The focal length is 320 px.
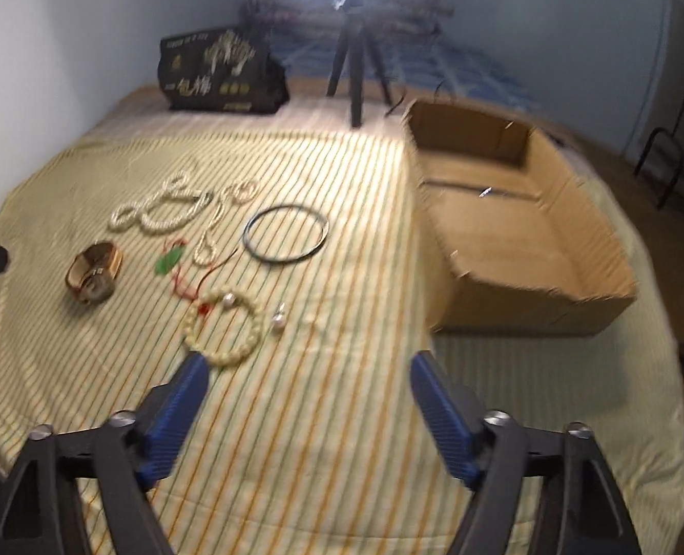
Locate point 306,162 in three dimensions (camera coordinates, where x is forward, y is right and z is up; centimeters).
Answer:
(33.1, -3.8, 12.7)

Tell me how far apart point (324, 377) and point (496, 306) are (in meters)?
0.112

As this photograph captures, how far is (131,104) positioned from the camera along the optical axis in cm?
49.6

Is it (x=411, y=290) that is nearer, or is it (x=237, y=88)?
(x=411, y=290)

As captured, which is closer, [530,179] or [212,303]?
[212,303]

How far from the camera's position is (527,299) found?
159 mm

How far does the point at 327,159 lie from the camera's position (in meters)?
0.333

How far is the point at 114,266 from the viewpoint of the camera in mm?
220

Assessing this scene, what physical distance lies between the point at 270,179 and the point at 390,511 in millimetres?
308

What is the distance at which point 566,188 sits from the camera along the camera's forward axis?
0.837ft

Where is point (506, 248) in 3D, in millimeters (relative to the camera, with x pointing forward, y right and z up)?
(254, 148, 25)

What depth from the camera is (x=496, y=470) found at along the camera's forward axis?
5.4cm

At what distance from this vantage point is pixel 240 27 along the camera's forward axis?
341 mm

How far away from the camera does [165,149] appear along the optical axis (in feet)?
1.175

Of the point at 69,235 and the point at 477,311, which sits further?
the point at 69,235

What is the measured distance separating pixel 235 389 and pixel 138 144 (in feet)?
1.320

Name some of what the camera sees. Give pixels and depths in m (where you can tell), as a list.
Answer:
- open cardboard box (511,228): 0.272 m
- bangle (286,235)
- bead bracelet (224,333)
- small pearl earring (278,322): 0.211 m
- watch (94,271)
- necklace (163,212)

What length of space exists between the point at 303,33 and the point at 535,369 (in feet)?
4.028
